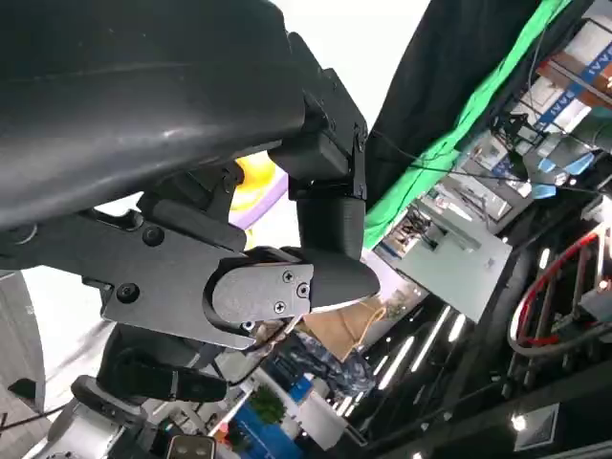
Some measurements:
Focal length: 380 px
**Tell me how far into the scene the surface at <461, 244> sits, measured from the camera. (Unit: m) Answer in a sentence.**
The camera is 1.56 m from the surface at <461, 244>.

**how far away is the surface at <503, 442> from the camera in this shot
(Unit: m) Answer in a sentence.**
It's roughly 2.99 m from the lens.

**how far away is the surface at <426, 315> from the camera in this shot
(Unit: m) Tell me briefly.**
Depth: 5.65 m.

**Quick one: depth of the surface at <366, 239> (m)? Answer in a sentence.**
It's about 1.09 m away.

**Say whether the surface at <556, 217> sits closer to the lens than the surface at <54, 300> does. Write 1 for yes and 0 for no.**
0

